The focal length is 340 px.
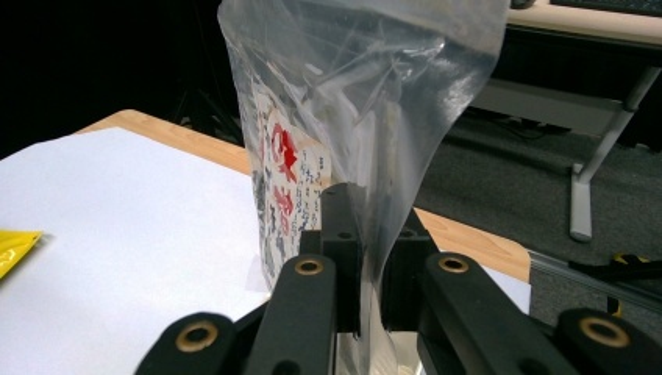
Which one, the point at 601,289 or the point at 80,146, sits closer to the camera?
the point at 80,146

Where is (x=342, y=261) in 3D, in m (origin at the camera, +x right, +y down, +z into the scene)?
(0.003, 0.017, 0.079)

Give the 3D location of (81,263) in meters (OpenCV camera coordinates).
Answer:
(-0.293, 0.090, 0.398)

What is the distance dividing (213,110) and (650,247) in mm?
1927

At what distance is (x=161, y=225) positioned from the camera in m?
0.445

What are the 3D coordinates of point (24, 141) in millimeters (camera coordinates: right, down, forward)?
(-1051, -158, 1157)

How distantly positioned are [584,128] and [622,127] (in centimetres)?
13.0

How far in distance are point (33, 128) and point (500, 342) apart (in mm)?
1554

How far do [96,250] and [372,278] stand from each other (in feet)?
1.471

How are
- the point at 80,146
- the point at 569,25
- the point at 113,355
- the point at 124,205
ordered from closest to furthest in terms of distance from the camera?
the point at 113,355, the point at 124,205, the point at 80,146, the point at 569,25

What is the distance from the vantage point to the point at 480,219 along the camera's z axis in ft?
4.624

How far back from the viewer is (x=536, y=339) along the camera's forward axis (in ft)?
0.167

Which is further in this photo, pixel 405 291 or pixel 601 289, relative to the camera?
pixel 601 289

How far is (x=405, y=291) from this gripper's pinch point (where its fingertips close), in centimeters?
3.8

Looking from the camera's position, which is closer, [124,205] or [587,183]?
[124,205]

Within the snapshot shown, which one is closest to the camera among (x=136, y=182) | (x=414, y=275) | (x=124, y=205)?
(x=414, y=275)

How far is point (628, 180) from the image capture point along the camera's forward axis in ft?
5.329

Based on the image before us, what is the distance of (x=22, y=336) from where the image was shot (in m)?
0.332

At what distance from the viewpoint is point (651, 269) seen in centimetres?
107.3

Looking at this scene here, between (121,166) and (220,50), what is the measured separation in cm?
115.6

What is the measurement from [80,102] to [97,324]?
1244mm

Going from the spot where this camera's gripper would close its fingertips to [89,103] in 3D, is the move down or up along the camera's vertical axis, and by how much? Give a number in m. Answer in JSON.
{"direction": "up", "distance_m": 0.327}

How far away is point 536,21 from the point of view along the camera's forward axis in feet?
3.065

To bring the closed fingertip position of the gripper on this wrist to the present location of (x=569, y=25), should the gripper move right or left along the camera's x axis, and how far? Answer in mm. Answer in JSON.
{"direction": "right", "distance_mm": 638}

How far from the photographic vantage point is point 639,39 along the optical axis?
0.872 m

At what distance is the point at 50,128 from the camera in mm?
1210

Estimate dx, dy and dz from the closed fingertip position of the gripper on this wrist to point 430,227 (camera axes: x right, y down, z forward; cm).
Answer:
(12.7, 4.8, 35.0)
